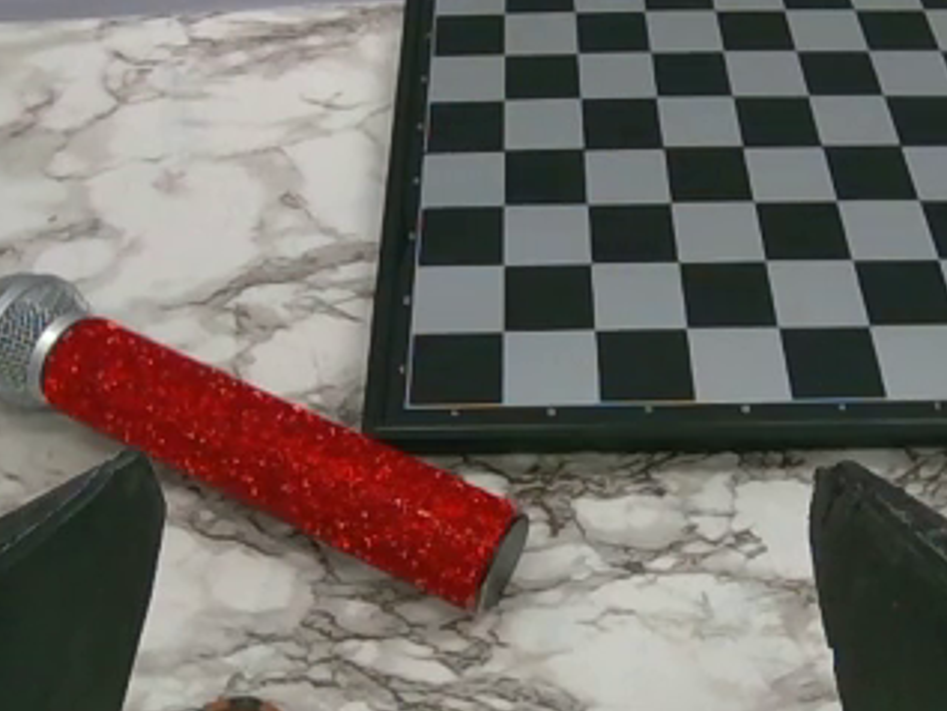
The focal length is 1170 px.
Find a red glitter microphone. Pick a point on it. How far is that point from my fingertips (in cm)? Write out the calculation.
Where the fingertips would meet: pixel (480, 493), depth ≈ 14.9 cm
Red glitter microphone: pixel (34, 345), depth ≈ 42.7 cm
Ahead = object depth − fingertip depth = 42.7 − 14.9 = 27.8 cm
Right of the fingertips ≈ -17.5 cm
Down from the fingertips ≈ -1.9 cm
Distance = √(ahead² + right² + down²) = √(27.8² + (-17.5)² + (-1.9)²) = 32.9 cm
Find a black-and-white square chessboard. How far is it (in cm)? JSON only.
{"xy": [718, 198], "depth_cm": 50.4}
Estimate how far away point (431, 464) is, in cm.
40.4
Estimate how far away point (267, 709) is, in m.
0.38
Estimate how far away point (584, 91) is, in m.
0.55
